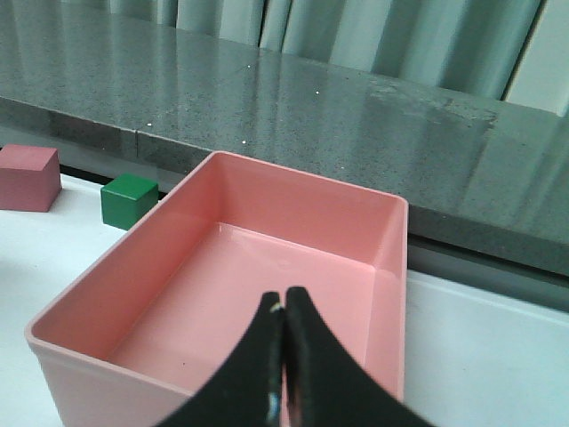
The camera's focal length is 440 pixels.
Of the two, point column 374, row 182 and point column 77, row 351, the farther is point column 374, row 182.
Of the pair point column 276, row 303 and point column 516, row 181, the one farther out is point column 516, row 181.
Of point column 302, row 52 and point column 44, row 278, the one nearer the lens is point column 44, row 278.
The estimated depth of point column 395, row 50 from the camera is 105.8 cm.
